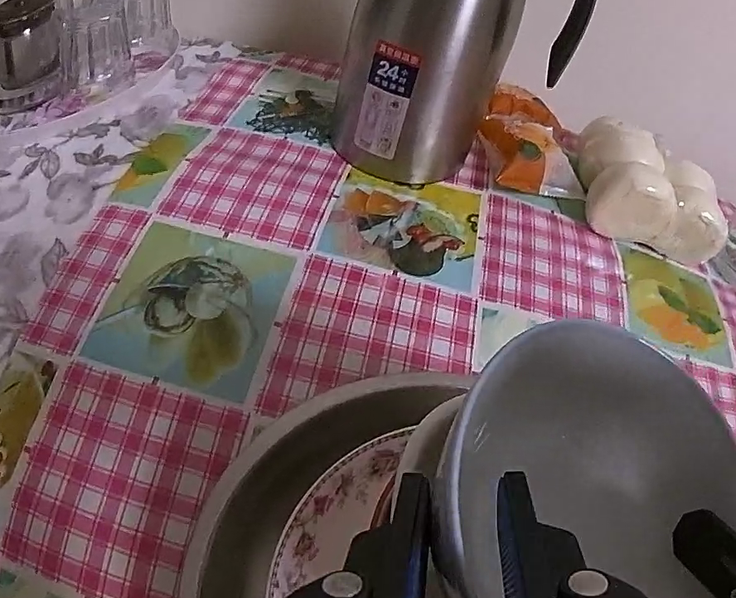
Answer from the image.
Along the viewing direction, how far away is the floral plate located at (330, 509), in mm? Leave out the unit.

201

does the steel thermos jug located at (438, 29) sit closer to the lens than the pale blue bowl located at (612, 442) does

No.

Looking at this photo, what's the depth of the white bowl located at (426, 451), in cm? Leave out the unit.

13.0

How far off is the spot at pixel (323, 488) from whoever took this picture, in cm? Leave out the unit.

19.7

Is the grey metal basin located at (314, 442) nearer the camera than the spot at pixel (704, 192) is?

Yes.

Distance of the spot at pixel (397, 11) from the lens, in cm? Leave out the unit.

31.9

